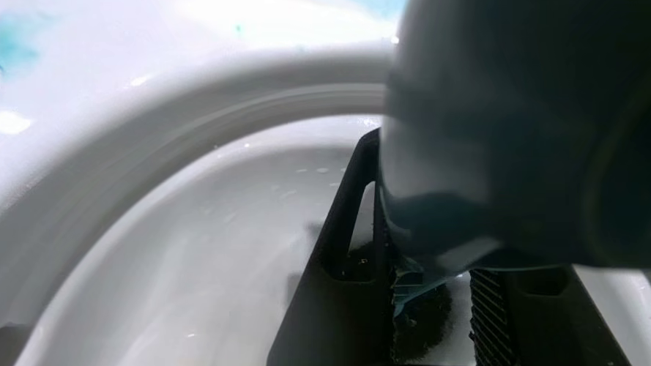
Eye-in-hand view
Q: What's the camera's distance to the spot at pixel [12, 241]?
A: approx. 16 cm
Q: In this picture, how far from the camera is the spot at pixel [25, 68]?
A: approx. 15 cm
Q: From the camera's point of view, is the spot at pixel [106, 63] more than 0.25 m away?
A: nope
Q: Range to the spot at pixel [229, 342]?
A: approx. 28 cm
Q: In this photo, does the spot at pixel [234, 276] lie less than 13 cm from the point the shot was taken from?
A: nope
